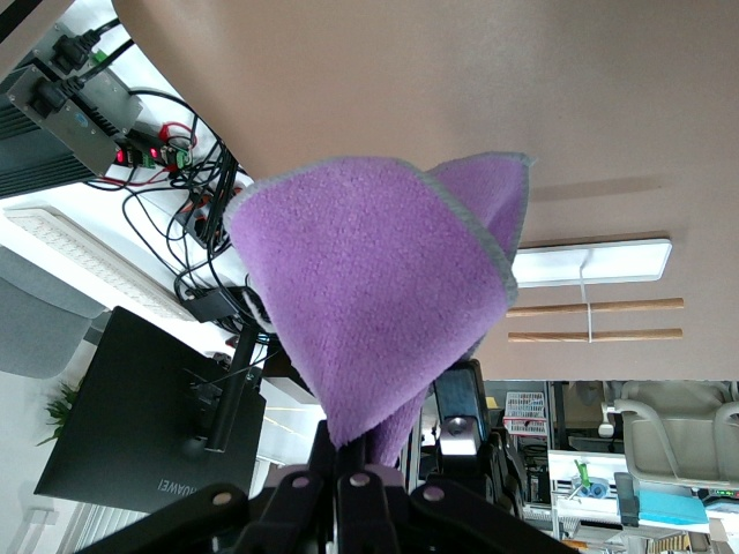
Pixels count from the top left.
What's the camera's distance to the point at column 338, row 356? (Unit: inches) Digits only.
5.8
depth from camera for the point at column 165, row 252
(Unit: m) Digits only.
0.845
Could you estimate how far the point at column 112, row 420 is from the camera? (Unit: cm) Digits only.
70.8
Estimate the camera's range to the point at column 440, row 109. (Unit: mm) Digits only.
466
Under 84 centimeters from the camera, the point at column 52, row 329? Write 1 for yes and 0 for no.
0
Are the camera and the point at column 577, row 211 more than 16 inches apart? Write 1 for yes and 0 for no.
1
